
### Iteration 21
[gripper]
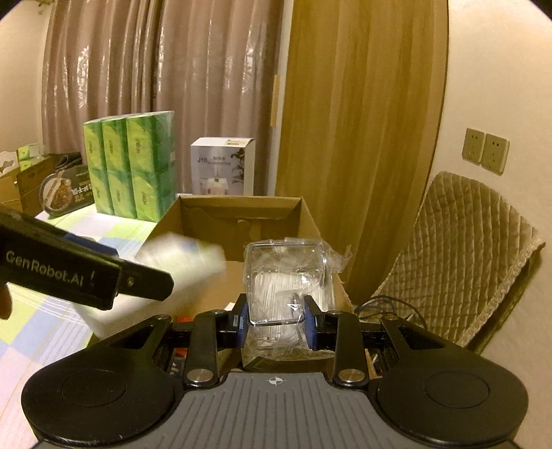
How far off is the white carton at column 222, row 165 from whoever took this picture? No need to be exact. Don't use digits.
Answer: fifty-seven centimetres

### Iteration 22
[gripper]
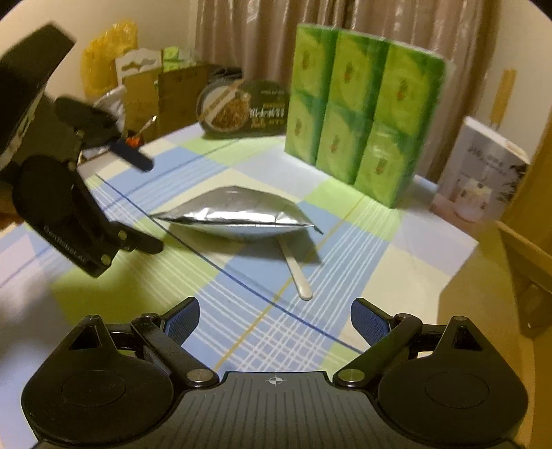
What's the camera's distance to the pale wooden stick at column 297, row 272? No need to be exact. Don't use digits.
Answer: twenty-eight centimetres
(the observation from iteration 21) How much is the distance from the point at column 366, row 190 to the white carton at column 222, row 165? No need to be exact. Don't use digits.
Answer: forty-five centimetres

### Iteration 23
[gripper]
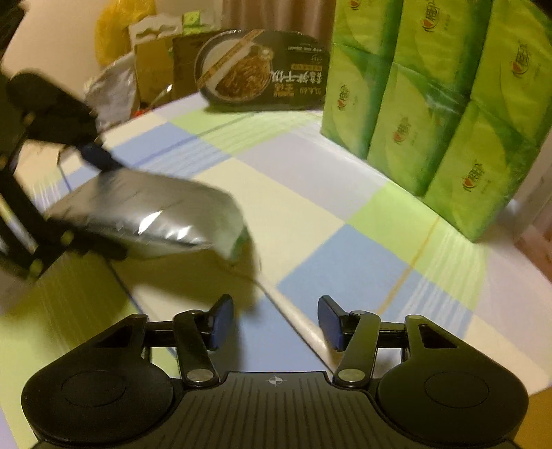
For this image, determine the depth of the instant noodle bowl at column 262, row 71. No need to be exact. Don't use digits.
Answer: thirty-two centimetres
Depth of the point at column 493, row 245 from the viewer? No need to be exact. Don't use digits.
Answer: twenty-two centimetres
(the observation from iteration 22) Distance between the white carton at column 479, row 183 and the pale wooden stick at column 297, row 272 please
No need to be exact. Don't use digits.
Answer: thirty-four centimetres

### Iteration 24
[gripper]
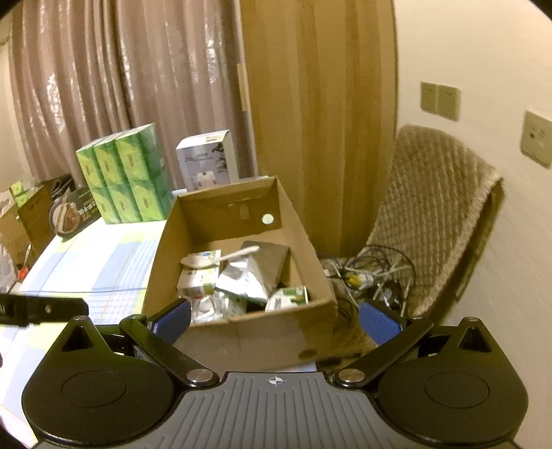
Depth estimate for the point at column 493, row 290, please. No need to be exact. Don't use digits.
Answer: forty-five centimetres
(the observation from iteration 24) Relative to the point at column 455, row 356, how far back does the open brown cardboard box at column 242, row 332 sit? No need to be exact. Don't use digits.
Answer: twenty centimetres
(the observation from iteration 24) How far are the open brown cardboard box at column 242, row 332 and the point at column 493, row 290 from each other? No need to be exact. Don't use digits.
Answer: sixty centimetres
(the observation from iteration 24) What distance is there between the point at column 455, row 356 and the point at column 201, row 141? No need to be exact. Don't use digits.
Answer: seventy centimetres
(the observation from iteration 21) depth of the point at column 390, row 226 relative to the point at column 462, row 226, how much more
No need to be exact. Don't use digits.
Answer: thirty-two centimetres
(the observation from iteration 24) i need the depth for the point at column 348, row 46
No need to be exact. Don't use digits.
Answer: sixty-two centimetres
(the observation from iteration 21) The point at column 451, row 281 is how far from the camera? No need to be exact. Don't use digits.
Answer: fifty-two centimetres
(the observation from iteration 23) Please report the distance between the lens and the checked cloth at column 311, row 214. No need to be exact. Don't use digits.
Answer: twenty-two centimetres
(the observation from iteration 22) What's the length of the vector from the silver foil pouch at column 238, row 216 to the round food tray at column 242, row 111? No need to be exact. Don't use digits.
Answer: thirty-three centimetres
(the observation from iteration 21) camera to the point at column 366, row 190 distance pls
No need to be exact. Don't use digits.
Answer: seventy-six centimetres
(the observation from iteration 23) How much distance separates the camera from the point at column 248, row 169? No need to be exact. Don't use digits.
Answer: twenty-six centimetres
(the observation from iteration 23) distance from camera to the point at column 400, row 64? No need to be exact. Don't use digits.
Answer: nineteen centimetres
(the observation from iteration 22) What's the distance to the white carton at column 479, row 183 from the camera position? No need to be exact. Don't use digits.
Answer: thirty-two centimetres
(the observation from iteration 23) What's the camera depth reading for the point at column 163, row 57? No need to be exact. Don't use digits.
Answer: seventy-four centimetres
